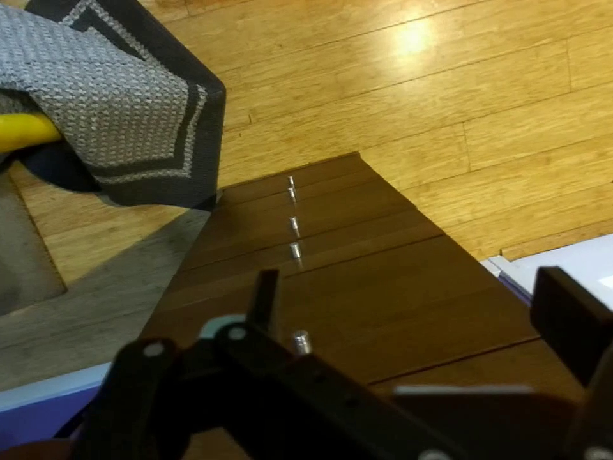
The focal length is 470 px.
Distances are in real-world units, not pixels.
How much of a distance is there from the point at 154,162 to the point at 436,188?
0.739 metres

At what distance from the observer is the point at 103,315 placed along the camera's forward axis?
1.333 metres

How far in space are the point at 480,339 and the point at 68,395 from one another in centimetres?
128.9

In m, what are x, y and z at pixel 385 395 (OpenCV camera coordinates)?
(0.051, 0.106, 0.299)

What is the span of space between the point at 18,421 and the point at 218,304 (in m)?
1.057

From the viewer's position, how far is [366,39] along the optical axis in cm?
115.8

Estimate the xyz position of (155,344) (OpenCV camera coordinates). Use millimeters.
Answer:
(-35, 27, 110)

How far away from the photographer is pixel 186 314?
51.4cm

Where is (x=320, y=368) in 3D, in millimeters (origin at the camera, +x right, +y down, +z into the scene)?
(3, 28, 95)

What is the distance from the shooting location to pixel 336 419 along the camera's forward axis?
0.080 meters

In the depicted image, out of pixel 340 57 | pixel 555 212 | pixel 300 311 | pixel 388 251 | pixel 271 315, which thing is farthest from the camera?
pixel 555 212

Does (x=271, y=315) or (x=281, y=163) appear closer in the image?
(x=271, y=315)

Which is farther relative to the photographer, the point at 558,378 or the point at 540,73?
the point at 540,73

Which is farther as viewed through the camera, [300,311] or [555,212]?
[555,212]

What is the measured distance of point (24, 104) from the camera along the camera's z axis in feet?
3.099

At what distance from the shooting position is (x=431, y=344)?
33.5cm

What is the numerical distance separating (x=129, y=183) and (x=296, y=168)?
0.414 metres

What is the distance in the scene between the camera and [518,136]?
124.5cm

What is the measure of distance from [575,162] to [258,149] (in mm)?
866

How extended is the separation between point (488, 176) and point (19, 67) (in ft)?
3.668

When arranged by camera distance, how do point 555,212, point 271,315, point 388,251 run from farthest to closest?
point 555,212 → point 388,251 → point 271,315

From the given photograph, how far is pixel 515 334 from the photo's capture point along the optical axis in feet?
1.048

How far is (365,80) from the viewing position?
3.894ft
